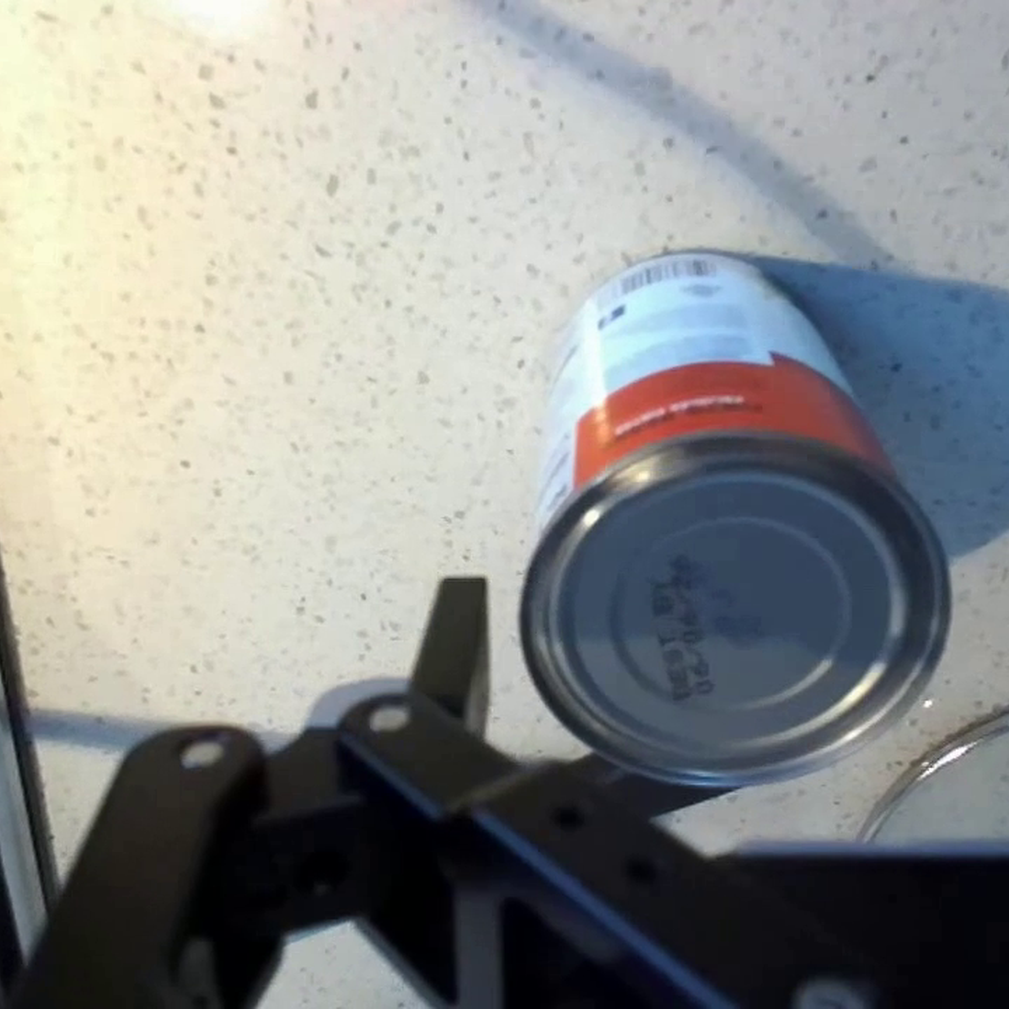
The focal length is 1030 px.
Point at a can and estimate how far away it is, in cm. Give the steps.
Position in the image: (737, 604)
Edge pixels: (522, 635), (873, 432)
Apparent size = √((873 - 522)² + (635 - 432)²) = 405 px
Actual size ≈ 7.0 cm
Depth = focal length · actual size / apparent size = 1030 · 7.0 / 405 = 17.8 cm
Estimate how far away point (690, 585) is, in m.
0.172
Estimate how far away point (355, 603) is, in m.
0.317
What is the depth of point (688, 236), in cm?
26.0
